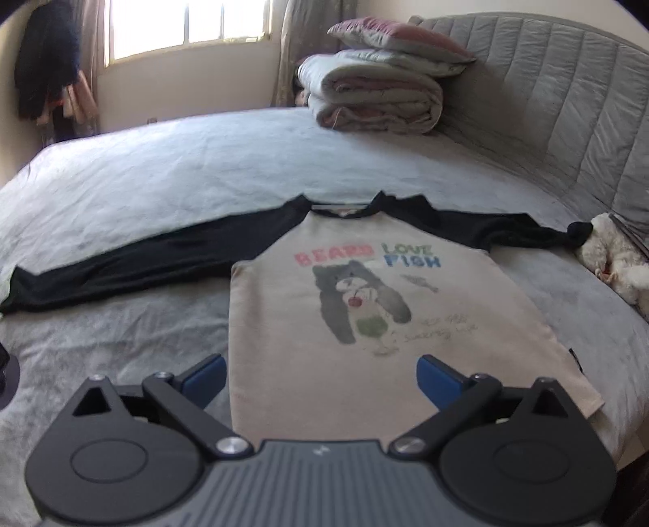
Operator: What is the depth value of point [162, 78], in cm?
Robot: about 170 centimetres
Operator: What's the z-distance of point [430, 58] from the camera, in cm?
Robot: about 88 centimetres
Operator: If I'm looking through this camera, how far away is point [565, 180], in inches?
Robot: about 24 inches
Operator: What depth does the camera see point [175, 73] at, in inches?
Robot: about 68 inches
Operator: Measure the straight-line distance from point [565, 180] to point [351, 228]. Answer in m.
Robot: about 0.71 metres
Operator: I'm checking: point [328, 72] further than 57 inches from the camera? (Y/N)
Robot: N
